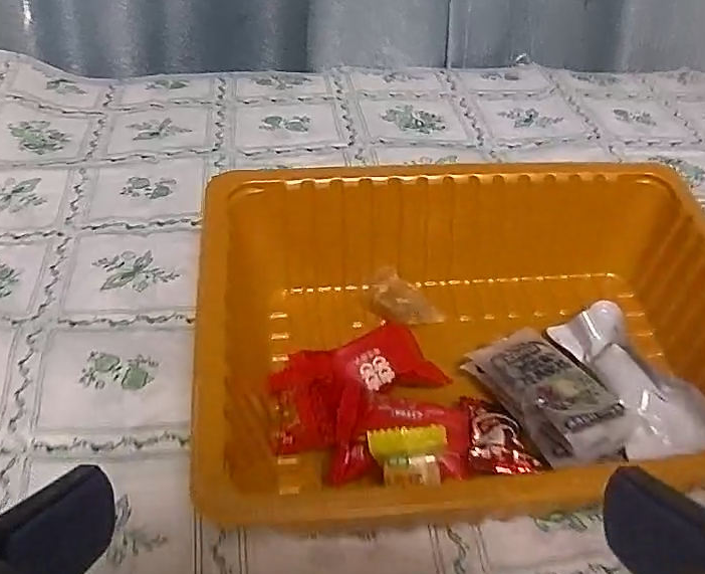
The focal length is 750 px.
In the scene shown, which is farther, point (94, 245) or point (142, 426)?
point (94, 245)

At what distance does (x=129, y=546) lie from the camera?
302 millimetres

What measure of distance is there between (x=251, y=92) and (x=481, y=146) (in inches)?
8.00

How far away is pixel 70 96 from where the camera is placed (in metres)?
0.608

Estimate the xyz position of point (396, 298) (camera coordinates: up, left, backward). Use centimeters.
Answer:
(-0.6, -2.4, -41.2)

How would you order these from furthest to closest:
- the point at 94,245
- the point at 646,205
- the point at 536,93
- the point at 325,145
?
the point at 536,93, the point at 325,145, the point at 94,245, the point at 646,205

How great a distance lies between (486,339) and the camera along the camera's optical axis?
40.3 centimetres

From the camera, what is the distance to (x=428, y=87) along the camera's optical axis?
63.7 cm

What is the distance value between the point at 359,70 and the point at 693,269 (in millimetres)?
385

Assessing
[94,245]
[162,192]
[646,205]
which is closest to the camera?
[646,205]

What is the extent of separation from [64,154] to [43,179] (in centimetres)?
4.3

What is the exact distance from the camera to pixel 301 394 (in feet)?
1.142

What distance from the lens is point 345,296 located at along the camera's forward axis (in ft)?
1.387

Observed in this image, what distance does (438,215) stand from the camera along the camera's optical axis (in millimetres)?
414

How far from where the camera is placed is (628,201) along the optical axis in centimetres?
42.1

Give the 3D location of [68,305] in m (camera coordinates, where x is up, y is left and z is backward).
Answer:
(-0.010, 0.162, -0.409)

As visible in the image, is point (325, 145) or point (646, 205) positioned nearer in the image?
point (646, 205)

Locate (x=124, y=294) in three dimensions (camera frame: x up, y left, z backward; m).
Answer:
(-0.004, 0.131, -0.419)

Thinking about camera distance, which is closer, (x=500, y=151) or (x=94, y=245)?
(x=94, y=245)

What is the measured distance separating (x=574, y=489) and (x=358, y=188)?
0.207 metres

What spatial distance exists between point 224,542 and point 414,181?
21.2cm

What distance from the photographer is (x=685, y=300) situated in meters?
0.384

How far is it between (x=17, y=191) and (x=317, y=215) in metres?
0.237
